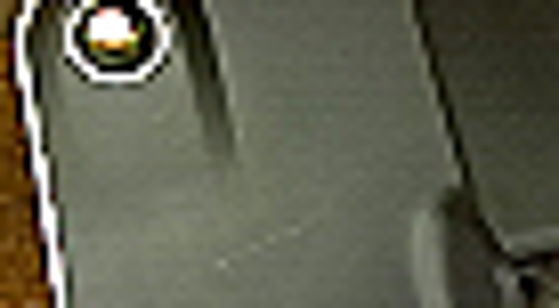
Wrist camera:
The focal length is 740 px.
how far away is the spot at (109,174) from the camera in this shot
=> Approx. 41.9 cm
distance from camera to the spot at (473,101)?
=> Approx. 45.5 cm
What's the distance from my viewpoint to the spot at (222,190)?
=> Approx. 41.7 cm
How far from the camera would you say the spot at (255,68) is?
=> Approx. 42.9 cm
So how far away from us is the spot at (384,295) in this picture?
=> Approx. 40.1 cm
